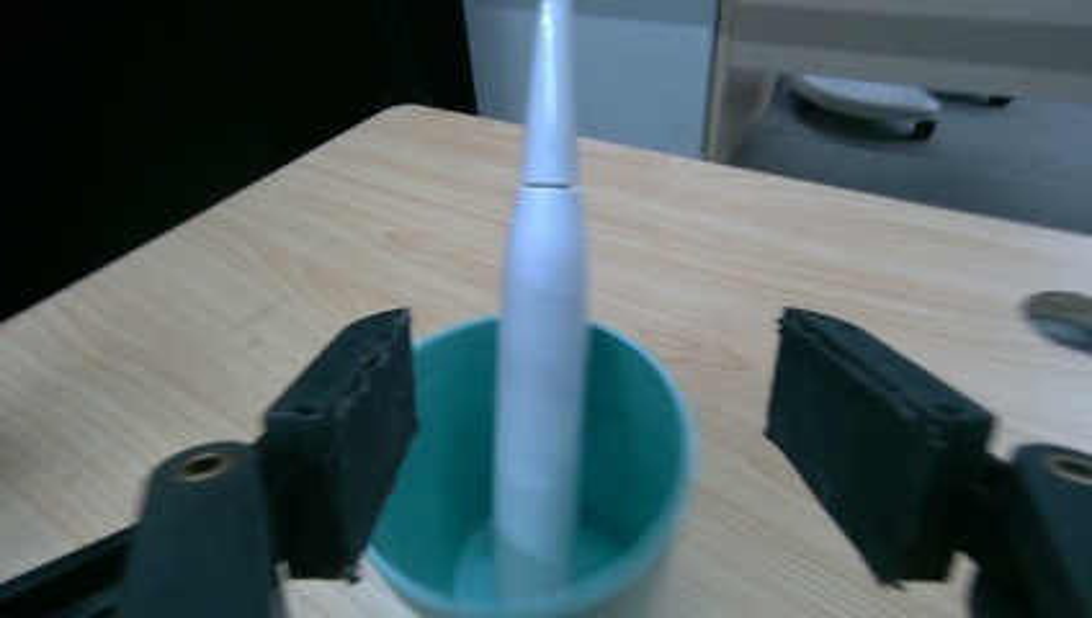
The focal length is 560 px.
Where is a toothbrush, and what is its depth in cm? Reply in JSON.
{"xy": [544, 320], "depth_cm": 14.8}
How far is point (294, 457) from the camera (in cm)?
6.5
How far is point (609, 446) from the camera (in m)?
0.20
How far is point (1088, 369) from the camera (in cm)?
25.7
